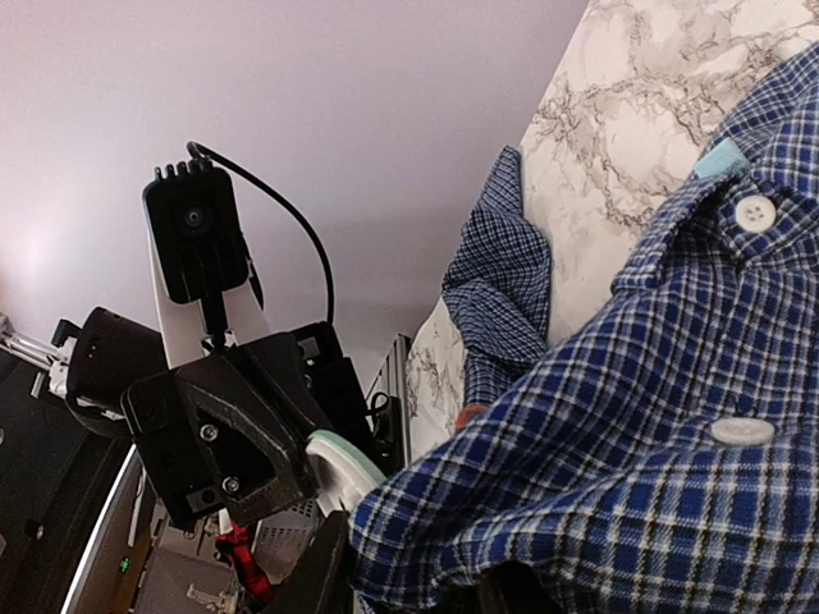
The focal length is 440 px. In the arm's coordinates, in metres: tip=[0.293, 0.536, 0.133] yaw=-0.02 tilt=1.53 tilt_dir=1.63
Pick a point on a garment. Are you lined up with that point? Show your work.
Garment: at (495, 280)
Going straight down, the gripper lands at: (698, 554)
Gap right in the image ≈ -0.032 m
Gap up in the image ≈ 0.247 m
Image right, in the arm's axes = (cos(yaw), sin(yaw)) = (cos(-0.02), sin(-0.02)) = (1.000, -0.020)
Image up, in the arm's axes = (-sin(yaw), cos(yaw)) = (0.020, 1.000)
Move = gap right * image right + gap up * image up = -0.032 * (1.000, -0.020) + 0.247 * (0.020, 1.000) = (-0.027, 0.248) m
New position = tip + move = (0.293, 0.536) + (-0.027, 0.248) = (0.266, 0.784) m
Length of the move = sqrt((-0.027)^2 + 0.248^2) = 0.249 m
Lined up (within 0.02 m)? 0.249 >= 0.02, so no
